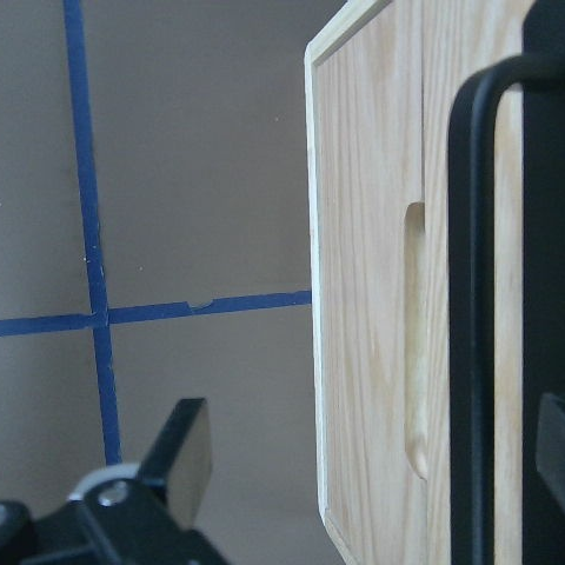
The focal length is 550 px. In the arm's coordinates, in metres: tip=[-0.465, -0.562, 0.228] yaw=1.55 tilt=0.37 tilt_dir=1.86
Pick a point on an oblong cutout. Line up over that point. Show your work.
Oblong cutout: at (414, 341)
Going straight down, the gripper lands at: (244, 310)
Gap right in the image ≈ 0.053 m
Gap up in the image ≈ 0.001 m
Image right, in the arm's axes = (cos(yaw), sin(yaw)) = (cos(1.55), sin(1.55)) = (0.021, 1.000)
Image up, in the arm's axes = (-sin(yaw), cos(yaw)) = (-1.000, 0.021)
Move = gap right × image right + gap up × image up = 0.053 × (0.021, 1.000) + 0.001 × (-1.000, 0.021) = (0.000, 0.053) m
New position = tip + move = (-0.465, -0.562) + (0.000, 0.053) = (-0.465, -0.509) m
Distance to move = √(0.000² + 0.053²) = 0.053 m
Lined up before the move (within 0.02 m)? 0.053 ≥ 0.02, so no
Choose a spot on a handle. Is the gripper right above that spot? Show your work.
Handle: at (471, 353)
Going straight down, the gripper lands at: (244, 310)
Gap right in the image ≈ 0.015 m
Gap up in the image ≈ 0.022 m (measured in the arm's xy plane; from this camera angle, the point appears below the landing spot)
Image right, in the arm's axes = (cos(yaw), sin(yaw)) = (cos(1.55), sin(1.55)) = (0.021, 1.000)
Image up, in the arm's axes = (-sin(yaw), cos(yaw)) = (-1.000, 0.021)
Move = gap right × image right + gap up × image up = 0.015 × (0.021, 1.000) + 0.022 × (-1.000, 0.021) = (-0.022, 0.015) m
New position = tip + move = (-0.465, -0.562) + (-0.022, 0.015) = (-0.487, -0.547) m
Distance to move = √((-0.022)² + 0.015²) = 0.027 m
Lined up (within 0.02 m)? 0.027 ≥ 0.02, so no
